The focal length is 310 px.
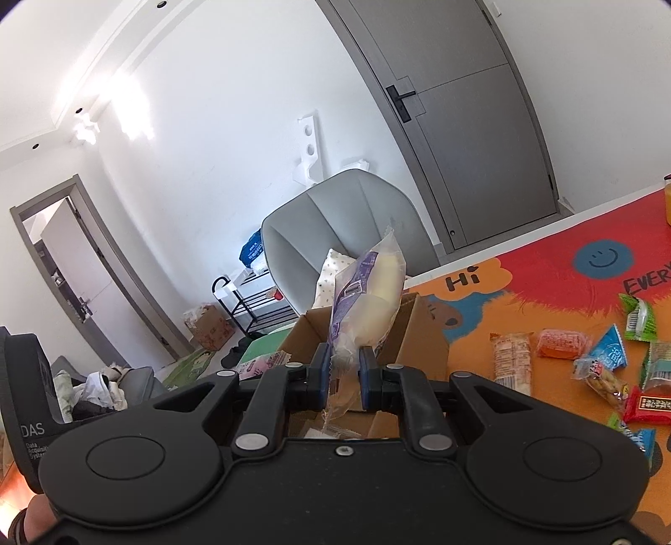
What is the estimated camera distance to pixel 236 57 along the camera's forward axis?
1.542 m

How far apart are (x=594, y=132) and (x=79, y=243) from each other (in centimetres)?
383.7

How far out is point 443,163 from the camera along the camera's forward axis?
1.716 m

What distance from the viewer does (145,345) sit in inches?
105.23

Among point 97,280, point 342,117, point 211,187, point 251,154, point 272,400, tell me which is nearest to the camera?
point 272,400

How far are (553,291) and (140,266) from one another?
295.7cm

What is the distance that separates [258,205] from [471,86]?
1567 millimetres

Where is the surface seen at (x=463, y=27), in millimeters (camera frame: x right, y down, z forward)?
(674, -1425, 1260)

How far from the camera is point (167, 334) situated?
2576mm

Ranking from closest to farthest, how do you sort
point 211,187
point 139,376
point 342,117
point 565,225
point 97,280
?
point 565,225 < point 139,376 < point 342,117 < point 211,187 < point 97,280

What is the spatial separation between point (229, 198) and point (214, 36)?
46.84 inches

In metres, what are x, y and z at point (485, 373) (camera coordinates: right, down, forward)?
(0.149, 0.101, 0.296)

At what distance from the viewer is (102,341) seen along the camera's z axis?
2536mm

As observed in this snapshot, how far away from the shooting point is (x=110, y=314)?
254.8cm

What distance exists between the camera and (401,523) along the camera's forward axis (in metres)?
0.036

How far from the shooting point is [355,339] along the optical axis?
0.432 ft

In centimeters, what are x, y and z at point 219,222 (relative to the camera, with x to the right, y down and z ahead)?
(-92.5, -40.7, 217.6)

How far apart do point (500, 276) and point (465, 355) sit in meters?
0.151

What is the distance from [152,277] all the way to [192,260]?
50.3cm

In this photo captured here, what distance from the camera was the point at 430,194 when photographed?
182.6cm

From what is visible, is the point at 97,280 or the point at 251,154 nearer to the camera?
the point at 251,154

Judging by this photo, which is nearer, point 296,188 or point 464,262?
point 464,262

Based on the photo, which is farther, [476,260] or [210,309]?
[210,309]
